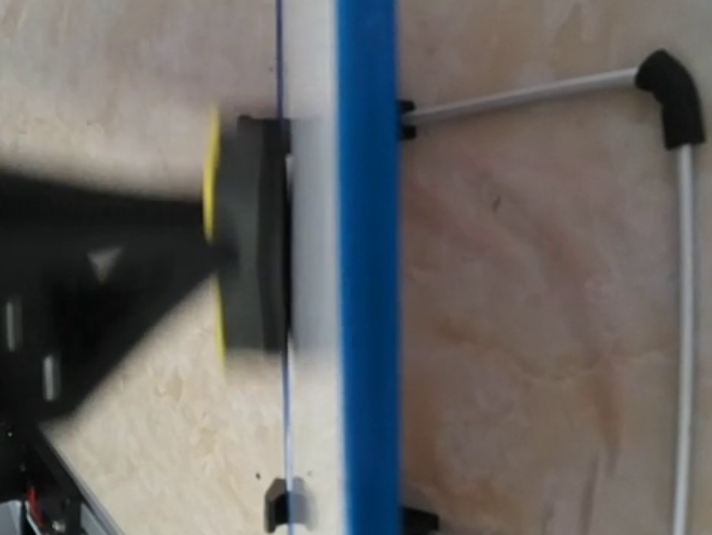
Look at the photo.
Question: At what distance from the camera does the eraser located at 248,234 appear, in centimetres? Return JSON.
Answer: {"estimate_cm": 20.0}

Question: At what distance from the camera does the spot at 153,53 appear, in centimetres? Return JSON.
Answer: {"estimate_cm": 38.1}

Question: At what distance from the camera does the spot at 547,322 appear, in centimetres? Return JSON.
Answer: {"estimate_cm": 22.6}

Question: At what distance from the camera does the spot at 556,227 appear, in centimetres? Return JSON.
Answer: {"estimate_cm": 22.0}

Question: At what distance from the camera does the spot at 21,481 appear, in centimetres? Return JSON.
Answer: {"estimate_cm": 57.5}

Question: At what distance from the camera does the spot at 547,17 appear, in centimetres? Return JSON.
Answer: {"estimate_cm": 21.4}

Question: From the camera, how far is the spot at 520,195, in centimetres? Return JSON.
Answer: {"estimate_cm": 22.9}

